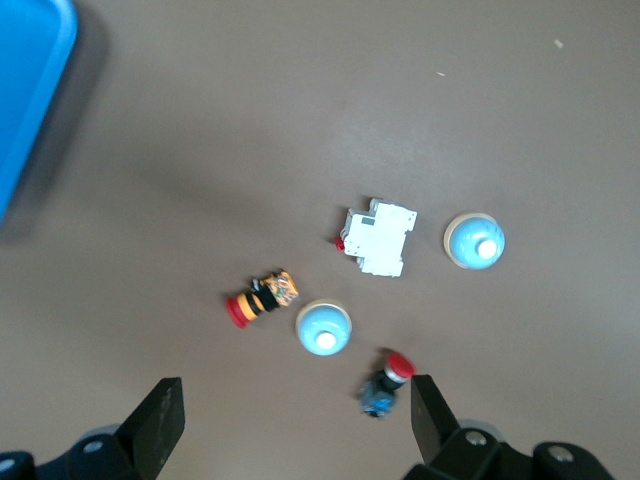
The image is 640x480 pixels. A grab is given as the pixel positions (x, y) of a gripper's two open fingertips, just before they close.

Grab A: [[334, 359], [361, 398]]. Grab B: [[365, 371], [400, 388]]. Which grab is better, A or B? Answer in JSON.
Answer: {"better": "B", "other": "finger_hits_object"}

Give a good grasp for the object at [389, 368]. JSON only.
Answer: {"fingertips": [[362, 360], [409, 387]]}

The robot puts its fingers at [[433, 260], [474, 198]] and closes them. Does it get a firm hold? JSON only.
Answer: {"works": false, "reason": "slips"}

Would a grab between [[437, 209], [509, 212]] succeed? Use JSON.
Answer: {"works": false, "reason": "slips"}

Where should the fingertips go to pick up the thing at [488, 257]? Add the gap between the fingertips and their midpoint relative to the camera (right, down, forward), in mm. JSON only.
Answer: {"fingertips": [[451, 270], [492, 209]], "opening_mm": 83, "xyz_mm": [170, -1, 440]}

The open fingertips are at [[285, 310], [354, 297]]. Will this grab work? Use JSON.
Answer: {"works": false, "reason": "slips"}

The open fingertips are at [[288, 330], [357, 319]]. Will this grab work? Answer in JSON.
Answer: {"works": true}

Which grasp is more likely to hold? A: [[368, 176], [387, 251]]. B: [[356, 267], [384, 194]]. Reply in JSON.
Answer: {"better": "B", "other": "finger_hits_object"}

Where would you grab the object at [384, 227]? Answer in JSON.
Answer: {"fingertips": [[335, 220], [406, 242]]}

